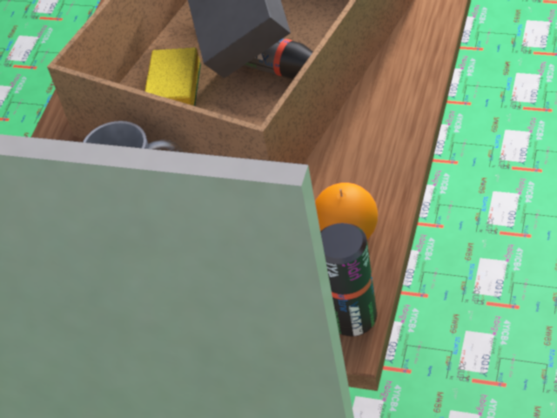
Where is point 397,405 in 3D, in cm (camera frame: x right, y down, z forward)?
(19.9, 32.9, 209.0)

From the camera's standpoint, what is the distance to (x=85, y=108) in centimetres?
152.4

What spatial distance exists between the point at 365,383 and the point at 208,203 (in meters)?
0.452

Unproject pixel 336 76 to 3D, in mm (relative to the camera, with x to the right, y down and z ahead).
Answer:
(70, -161, 1509)

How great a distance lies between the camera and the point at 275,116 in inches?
54.81

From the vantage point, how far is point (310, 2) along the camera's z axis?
1.685 metres

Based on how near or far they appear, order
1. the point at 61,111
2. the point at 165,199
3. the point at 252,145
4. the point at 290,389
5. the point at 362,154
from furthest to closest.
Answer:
the point at 61,111 > the point at 362,154 > the point at 252,145 > the point at 290,389 > the point at 165,199

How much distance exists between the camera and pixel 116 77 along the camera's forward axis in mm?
1623

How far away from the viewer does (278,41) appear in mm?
1573

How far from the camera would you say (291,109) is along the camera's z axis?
1425 mm

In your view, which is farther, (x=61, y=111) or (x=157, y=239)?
(x=61, y=111)

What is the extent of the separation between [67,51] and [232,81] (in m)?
0.219

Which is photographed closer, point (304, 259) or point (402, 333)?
point (304, 259)

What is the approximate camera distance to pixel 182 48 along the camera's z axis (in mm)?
1613

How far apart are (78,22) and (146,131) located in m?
1.436

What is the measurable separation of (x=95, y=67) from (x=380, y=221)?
1.395ft

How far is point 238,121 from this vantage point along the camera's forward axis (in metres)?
1.391
